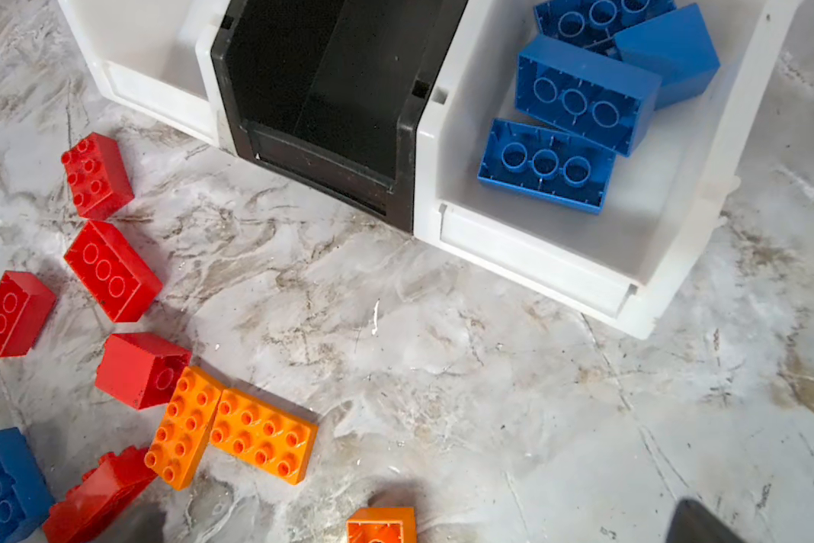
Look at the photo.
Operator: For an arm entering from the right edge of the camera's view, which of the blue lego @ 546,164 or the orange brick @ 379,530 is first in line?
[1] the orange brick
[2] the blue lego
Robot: [2] the blue lego
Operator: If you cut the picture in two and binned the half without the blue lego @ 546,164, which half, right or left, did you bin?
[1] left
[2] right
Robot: [1] left
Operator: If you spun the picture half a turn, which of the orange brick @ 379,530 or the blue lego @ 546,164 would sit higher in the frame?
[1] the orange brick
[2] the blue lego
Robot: [1] the orange brick
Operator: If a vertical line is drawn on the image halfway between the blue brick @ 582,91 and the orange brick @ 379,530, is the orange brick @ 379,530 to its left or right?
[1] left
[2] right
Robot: [1] left
